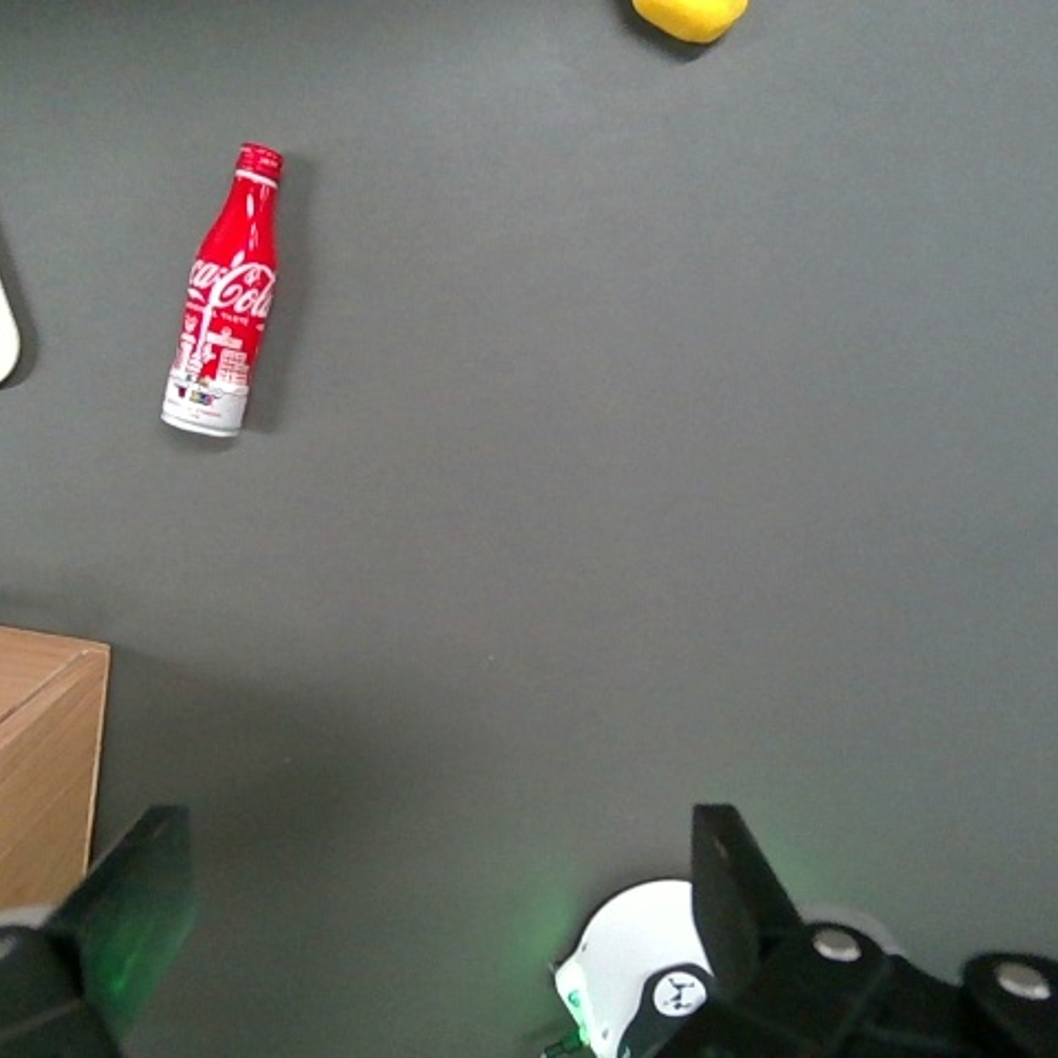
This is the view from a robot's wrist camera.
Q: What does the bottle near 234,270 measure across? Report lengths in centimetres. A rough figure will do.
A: approx. 5 centimetres
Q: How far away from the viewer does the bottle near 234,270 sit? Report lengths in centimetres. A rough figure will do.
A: approx. 55 centimetres
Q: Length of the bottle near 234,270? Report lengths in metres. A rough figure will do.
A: approx. 0.19 metres
